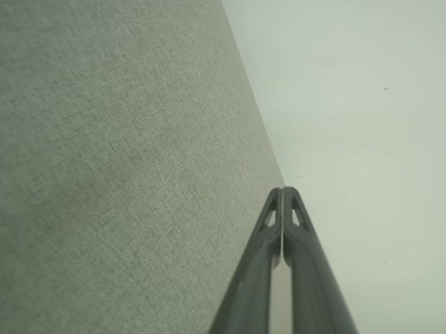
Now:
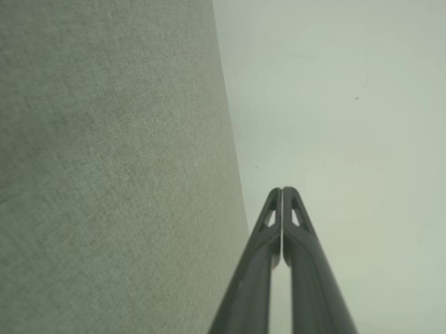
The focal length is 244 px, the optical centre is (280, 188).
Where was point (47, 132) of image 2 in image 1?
[128, 166]
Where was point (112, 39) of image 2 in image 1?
[162, 86]
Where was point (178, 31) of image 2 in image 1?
[210, 67]
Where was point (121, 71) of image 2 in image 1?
[172, 110]
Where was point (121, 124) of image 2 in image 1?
[180, 152]
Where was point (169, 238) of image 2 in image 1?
[232, 246]
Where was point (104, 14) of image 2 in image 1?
[153, 68]
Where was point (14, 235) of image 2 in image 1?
[116, 249]
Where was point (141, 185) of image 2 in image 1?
[203, 202]
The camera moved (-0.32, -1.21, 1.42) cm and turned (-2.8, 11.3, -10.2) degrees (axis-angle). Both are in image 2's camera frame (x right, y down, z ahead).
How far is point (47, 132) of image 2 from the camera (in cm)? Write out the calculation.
Same point in image 1: (128, 166)
Lens distortion: too large to triangulate
Estimated depth: about 11.6 cm
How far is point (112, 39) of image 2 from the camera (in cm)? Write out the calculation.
Same point in image 1: (162, 86)
Lens distortion: too large to triangulate
Estimated depth: about 15.4 cm
